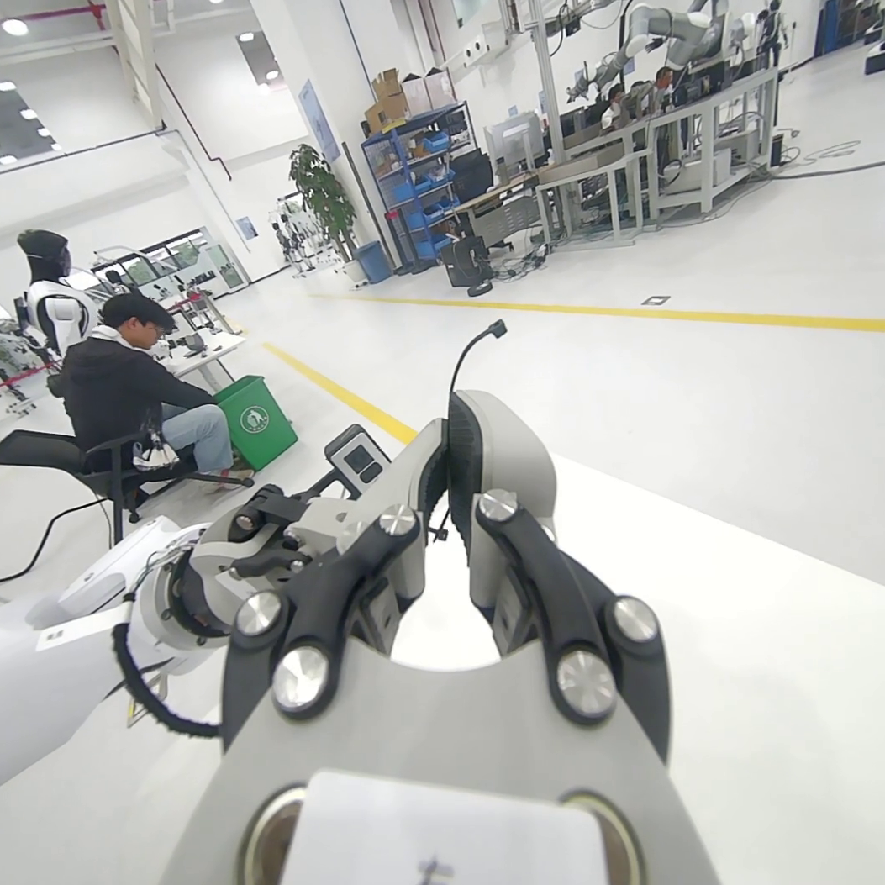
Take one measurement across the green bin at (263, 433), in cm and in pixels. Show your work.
True size ≈ 49.1 cm
Edge pixels: (232, 384), (275, 457)
Size in pixels = √((275 − 232)² + (457 − 384)²) = 85 px
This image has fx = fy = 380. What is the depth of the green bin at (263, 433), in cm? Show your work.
Depth = focal length × true size / size in pixels = 380 × 49.1 / 85 = 219.5 cm
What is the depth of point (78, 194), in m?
5.164
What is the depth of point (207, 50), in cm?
537.7
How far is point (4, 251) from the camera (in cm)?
486.7
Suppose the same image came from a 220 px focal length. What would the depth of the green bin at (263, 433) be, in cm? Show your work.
Depth = focal length × true size / size in pixels = 220 × 49.1 / 85 = 127.1 cm
